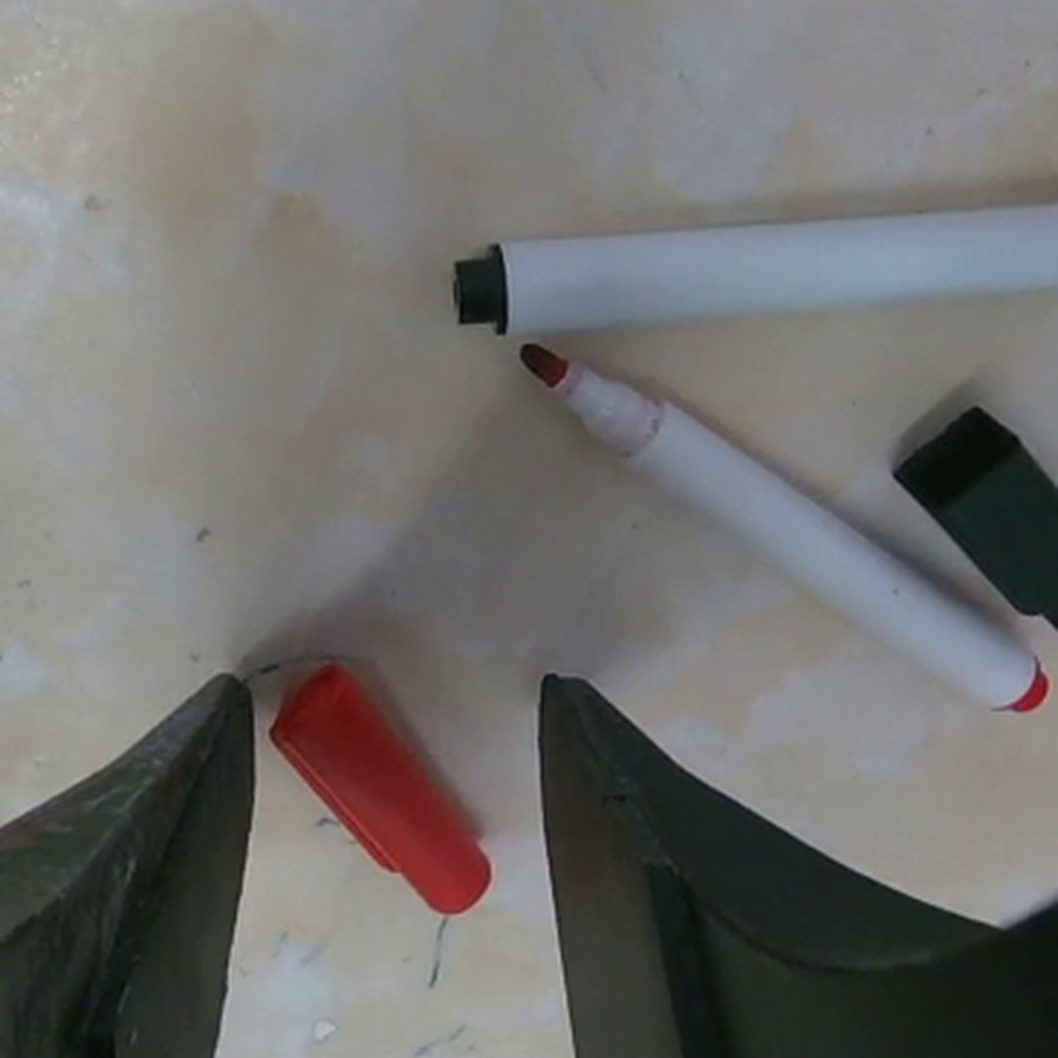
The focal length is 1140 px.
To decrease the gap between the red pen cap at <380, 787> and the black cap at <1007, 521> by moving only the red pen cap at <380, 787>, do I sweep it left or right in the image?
right
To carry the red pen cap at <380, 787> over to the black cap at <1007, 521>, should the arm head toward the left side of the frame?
no
